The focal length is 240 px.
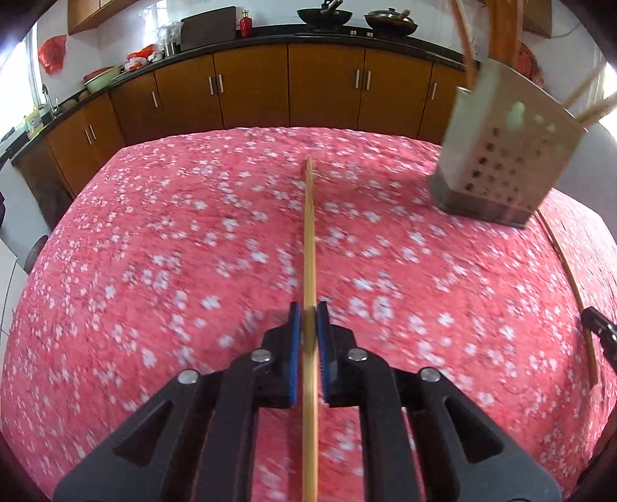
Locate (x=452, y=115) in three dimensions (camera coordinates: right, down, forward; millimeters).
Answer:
(125, -118, 151)

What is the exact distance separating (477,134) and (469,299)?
11.9 centimetres

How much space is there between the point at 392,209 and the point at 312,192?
67 mm

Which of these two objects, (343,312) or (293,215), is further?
(293,215)

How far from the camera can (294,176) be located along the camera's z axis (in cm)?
20.7

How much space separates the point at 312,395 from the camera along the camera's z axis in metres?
0.100

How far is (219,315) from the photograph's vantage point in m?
0.126

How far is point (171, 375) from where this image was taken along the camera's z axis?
0.334ft

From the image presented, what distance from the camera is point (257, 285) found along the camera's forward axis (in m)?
0.139

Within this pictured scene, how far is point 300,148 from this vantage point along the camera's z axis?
240 millimetres

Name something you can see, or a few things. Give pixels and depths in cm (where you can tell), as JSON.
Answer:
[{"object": "wooden chopstick", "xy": [309, 239], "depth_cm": 15.8}, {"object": "red floral tablecloth", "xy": [173, 251], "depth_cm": 15.3}, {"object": "perforated metal utensil holder", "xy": [501, 154]}]

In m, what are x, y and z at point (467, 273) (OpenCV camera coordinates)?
(0.117, 0.016, 0.145)

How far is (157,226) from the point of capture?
0.169 metres

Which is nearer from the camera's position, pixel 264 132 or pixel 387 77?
pixel 264 132

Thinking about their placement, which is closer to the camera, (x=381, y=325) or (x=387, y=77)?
(x=381, y=325)

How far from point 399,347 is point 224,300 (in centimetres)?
10.3

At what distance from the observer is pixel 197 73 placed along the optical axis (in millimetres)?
859
